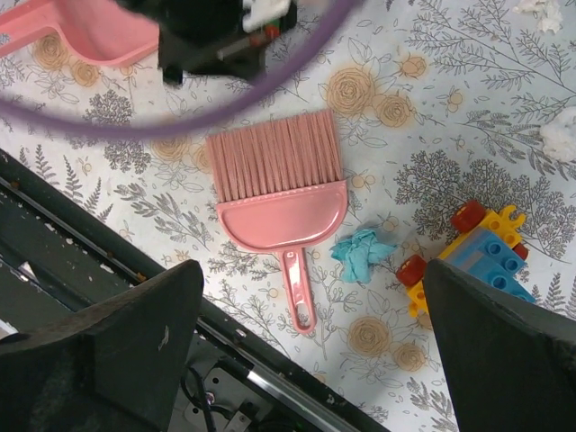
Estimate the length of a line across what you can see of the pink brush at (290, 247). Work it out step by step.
Real size ~ 19.5 cm
Edges: (267, 123), (306, 333)
Size in the image = sqrt((306 - 267)**2 + (333 - 123)**2) = 214 px
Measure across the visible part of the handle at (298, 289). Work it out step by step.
Real size ~ 8.0 cm
Edges: (290, 249), (307, 333)
Size in the image = sqrt((307 - 290)**2 + (333 - 249)**2) = 86 px
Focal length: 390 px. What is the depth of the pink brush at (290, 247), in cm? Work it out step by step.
Distance = focal length * real size / size in the image = 390 * 19.5 / 214 = 35.5 cm
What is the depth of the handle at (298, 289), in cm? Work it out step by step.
Distance = focal length * real size / size in the image = 390 * 8.0 / 86 = 36.3 cm
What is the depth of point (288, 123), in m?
0.340
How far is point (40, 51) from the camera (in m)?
0.373
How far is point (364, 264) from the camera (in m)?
0.329
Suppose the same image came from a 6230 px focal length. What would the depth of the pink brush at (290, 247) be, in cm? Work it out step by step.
Distance = focal length * real size / size in the image = 6230 * 19.5 / 214 = 567.7 cm
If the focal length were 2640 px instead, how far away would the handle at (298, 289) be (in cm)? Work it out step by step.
Distance = focal length * real size / size in the image = 2640 * 8.0 / 86 = 245.6 cm
